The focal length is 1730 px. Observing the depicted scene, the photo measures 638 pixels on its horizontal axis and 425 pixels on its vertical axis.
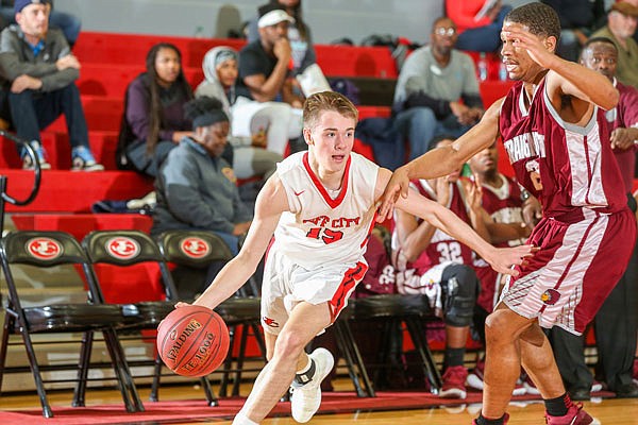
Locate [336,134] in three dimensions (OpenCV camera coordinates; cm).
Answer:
(7, -33, 729)

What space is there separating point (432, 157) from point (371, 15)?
37.3 feet

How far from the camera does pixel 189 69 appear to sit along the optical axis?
15062 millimetres

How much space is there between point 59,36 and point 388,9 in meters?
6.71

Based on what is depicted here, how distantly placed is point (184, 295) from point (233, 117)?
2.84 m

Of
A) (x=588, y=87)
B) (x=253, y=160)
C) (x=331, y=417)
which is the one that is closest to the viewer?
(x=588, y=87)

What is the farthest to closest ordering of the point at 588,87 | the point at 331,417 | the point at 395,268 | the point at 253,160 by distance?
the point at 253,160 > the point at 395,268 > the point at 331,417 > the point at 588,87

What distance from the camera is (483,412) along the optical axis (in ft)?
25.6

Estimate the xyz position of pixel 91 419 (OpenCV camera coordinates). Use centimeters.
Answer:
(-117, 107, 894)

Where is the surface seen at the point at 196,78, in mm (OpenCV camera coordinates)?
(-1064, -1165, 14977)

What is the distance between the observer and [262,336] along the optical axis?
10.8m

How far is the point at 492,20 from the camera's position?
58.1ft

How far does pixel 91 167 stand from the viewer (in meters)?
12.6

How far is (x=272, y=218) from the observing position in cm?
735

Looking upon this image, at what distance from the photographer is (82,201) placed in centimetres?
1249

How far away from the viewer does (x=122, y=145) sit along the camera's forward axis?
503 inches

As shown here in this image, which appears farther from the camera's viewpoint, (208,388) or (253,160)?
(253,160)

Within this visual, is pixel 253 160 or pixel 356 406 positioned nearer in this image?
pixel 356 406

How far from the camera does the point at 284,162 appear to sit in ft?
24.8

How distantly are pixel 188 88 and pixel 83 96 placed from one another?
1684 millimetres

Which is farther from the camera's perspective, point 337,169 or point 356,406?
point 356,406

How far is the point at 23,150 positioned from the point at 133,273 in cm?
131

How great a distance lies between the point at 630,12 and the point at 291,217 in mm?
8403
